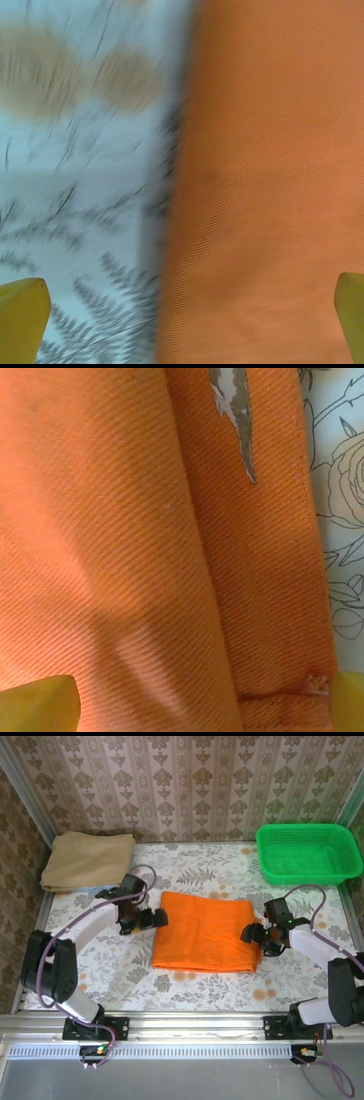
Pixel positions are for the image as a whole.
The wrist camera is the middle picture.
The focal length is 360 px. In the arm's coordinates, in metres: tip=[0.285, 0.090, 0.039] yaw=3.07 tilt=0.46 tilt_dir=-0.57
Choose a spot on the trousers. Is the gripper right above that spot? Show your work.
Trousers: pixel (89, 520)
Going straight down, the gripper lands at: (205, 691)
Error right in the image ≈ -0.024 m
Error up in the image ≈ 0.045 m
Image right, in the arm's axes = (cos(yaw), sin(yaw)) = (cos(3.07), sin(3.07)) = (-0.997, 0.072)
Image up, in the arm's axes = (-sin(yaw), cos(yaw)) = (-0.072, -0.997)
Move = error right × image right + error up × image up = -0.024 × (-0.997, 0.072) + 0.045 × (-0.072, -0.997) = (0.021, -0.047) m
Target = tip + move = (0.285, 0.090) + (0.021, -0.047) = (0.306, 0.043) m
Length of the move = √(0.021² + (-0.047)²) = 0.051 m
Lined up (within 0.02 m)? 0.051 ≥ 0.02, so no
